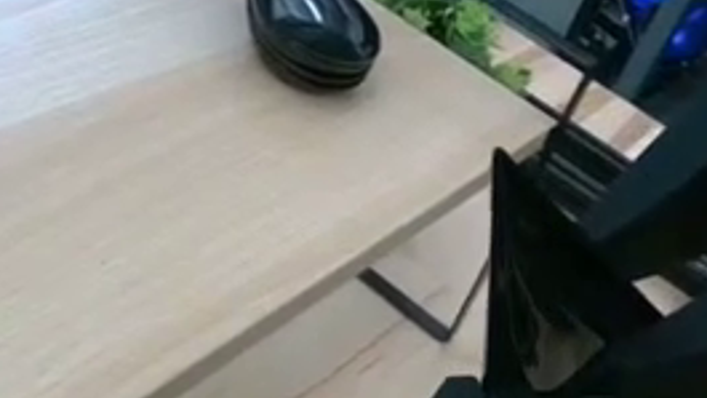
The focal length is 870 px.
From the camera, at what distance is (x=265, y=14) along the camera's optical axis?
13.73 inches

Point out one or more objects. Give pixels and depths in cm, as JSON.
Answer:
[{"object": "held plate", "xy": [513, 279], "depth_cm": 11.9}]

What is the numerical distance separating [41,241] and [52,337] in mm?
36

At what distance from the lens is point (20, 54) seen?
32.0cm

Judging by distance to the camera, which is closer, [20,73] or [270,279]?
[270,279]

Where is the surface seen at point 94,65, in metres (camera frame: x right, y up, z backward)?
(-0.094, 0.048, -0.328)

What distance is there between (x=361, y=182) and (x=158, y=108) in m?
0.077

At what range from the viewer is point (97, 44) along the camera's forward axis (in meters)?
0.339

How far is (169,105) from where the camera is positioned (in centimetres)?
32.2

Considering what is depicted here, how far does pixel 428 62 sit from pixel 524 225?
28.5 cm

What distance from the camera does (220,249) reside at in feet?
0.891

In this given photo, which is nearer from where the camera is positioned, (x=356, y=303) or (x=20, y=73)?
(x=20, y=73)

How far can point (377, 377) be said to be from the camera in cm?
45.0

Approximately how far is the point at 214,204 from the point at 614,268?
0.187 meters

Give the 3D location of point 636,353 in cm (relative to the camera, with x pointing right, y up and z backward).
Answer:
(4.1, -2.3, -12.2)

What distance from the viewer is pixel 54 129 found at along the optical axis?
0.966ft

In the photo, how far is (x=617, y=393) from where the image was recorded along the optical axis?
124mm
